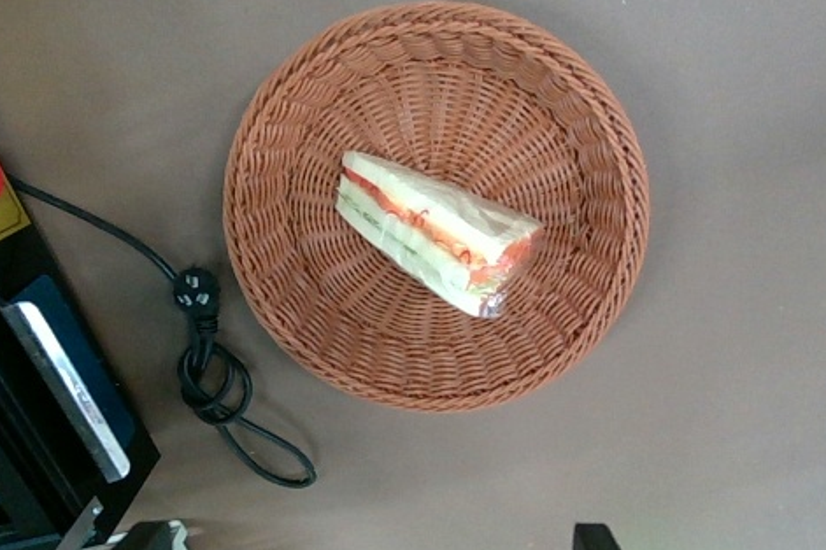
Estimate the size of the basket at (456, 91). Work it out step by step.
Real span ~ 29.1 cm
Edges: (289, 59), (585, 355)
Apparent span = sqrt((585 - 289)**2 + (355 - 59)**2) = 419 px
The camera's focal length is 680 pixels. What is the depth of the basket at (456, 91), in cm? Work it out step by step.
Distance = focal length * real span / apparent span = 680 * 29.1 / 419 = 47.2 cm
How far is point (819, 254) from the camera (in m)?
0.53
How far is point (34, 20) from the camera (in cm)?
47.2
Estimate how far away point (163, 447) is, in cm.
62.7
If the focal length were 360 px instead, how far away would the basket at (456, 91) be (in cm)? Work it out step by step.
Distance = focal length * real span / apparent span = 360 * 29.1 / 419 = 25.0 cm
